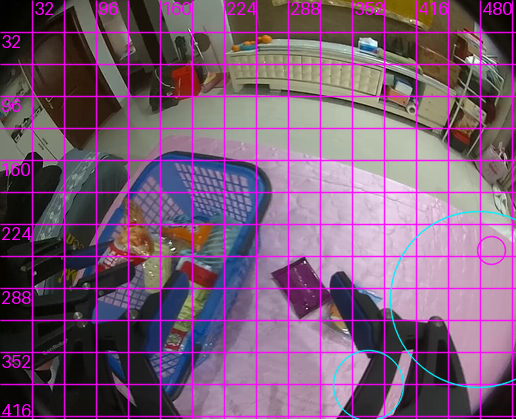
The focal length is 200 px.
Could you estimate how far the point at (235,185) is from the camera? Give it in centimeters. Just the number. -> 21.9
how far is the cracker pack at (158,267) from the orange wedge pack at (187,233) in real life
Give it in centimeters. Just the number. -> 6.9
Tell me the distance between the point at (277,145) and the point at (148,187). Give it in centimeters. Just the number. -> 85.9
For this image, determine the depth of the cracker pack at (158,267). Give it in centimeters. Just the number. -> 23.3
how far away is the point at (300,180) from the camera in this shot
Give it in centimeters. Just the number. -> 32.9
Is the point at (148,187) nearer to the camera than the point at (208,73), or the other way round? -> point at (148,187)
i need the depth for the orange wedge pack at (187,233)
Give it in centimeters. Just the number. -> 22.2
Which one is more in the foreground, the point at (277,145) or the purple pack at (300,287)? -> purple pack at (300,287)
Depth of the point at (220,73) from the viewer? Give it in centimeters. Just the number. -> 147.9
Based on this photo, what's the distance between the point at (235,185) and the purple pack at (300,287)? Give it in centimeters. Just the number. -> 15.1
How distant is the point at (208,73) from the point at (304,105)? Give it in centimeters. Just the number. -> 103.3
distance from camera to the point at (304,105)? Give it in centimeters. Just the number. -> 113.6
